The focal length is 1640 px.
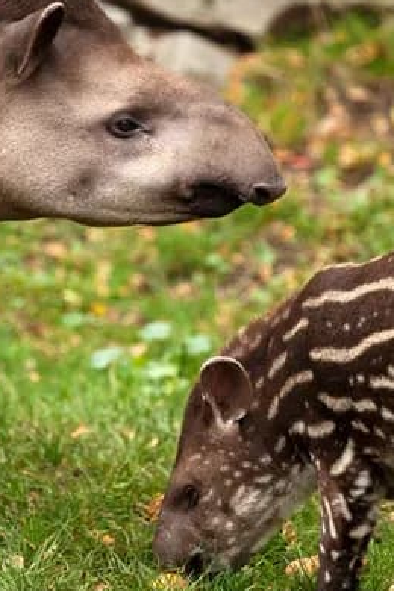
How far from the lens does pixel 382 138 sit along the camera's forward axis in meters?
13.3

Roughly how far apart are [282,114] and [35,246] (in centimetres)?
238

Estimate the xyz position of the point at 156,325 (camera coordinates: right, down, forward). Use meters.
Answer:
(-0.26, 0.19, 10.54)

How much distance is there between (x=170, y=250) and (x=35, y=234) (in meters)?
1.16

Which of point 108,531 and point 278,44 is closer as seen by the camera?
point 108,531

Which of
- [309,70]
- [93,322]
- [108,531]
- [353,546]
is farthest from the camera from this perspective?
[309,70]

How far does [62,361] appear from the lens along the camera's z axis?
10.4 meters

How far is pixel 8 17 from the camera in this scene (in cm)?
601

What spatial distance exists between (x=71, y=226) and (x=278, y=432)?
7078mm

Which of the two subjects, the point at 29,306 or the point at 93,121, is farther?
the point at 29,306

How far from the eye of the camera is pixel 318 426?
5.68 metres

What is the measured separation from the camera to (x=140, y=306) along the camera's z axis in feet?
38.0

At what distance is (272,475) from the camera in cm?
610

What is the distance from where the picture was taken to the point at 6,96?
5992 mm

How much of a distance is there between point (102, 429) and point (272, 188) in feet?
7.39

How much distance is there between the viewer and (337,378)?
18.0 feet

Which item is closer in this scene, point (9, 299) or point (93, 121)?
point (93, 121)

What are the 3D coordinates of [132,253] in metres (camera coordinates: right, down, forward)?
(-0.48, -0.31, 12.33)

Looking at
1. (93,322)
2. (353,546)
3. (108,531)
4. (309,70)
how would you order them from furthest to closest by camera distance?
(309,70)
(93,322)
(108,531)
(353,546)

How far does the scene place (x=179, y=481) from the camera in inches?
246

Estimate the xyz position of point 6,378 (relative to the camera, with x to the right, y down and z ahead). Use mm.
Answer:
(-1117, 485, 9639)

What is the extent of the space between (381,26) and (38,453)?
8175mm

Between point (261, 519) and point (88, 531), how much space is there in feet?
2.55
